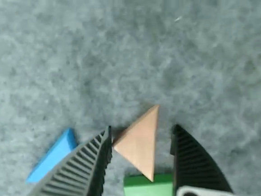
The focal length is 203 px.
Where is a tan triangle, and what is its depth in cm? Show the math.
Position in the image: (138, 143)
Edge pixels: (113, 139), (154, 143)
Size in the image = sqrt((154 - 113)^2 + (143 - 139)^2) = 41 px
Real size: about 2.4 cm
Depth = focal length * real size / size in the image = 203 * 2.4 / 41 = 11.9 cm
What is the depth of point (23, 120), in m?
0.112
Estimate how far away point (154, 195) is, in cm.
13.2
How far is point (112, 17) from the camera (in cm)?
9.1
